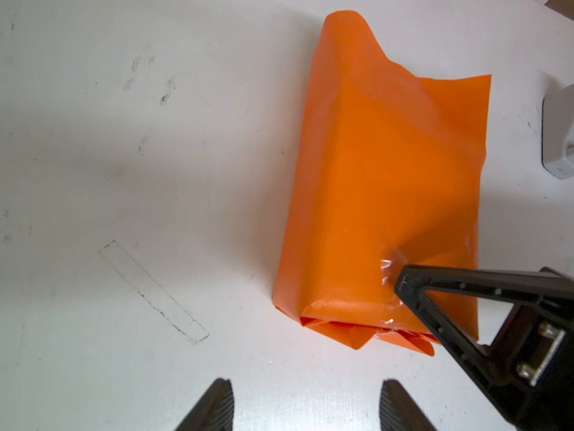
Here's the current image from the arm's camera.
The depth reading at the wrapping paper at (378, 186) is 198 mm.
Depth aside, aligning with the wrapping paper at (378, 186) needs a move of 51 mm to the right and 30 mm up.
